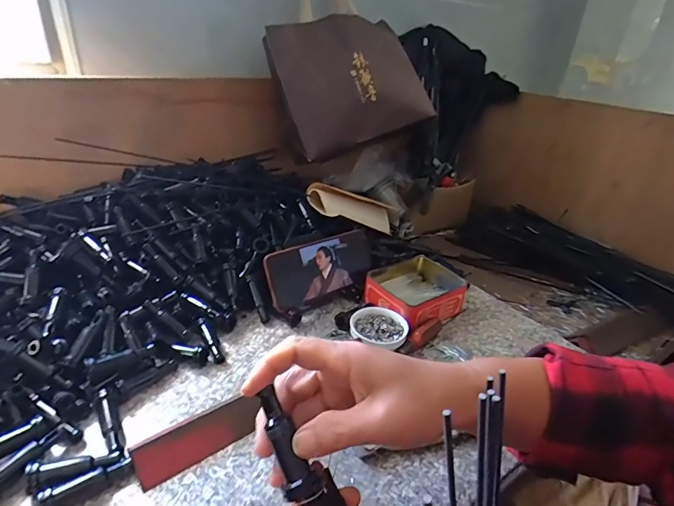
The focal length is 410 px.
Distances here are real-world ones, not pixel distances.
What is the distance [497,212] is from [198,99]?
0.611 metres

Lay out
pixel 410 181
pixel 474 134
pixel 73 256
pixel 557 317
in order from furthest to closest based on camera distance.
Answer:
pixel 474 134, pixel 410 181, pixel 557 317, pixel 73 256

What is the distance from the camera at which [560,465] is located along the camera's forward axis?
0.989ft

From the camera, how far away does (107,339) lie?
447 mm

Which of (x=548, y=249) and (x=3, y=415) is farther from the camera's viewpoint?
(x=548, y=249)

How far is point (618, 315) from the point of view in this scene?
0.667 meters

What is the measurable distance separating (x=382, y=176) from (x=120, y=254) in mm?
527

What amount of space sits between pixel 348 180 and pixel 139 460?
628 mm

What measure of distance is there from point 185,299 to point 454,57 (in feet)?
2.635

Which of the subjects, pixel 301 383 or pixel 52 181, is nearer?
pixel 301 383

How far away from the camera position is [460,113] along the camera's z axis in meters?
1.025

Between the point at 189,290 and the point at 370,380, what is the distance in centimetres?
36.4

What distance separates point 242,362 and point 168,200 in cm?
27.6

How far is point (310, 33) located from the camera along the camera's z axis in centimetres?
65.3

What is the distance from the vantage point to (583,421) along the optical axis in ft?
0.951

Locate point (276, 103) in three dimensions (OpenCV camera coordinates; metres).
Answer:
(-0.105, -0.259, 0.704)

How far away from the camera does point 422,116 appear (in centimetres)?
79.7

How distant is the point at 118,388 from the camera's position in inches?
16.11

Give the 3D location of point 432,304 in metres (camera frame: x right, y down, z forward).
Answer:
(0.131, 0.070, 0.555)

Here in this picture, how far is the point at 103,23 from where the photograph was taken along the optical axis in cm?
78.6

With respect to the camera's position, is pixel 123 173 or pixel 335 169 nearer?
pixel 123 173

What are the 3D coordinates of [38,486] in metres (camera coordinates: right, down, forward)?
(-0.238, 0.187, 0.325)

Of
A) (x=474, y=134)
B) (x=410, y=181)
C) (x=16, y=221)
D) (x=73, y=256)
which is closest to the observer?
(x=73, y=256)
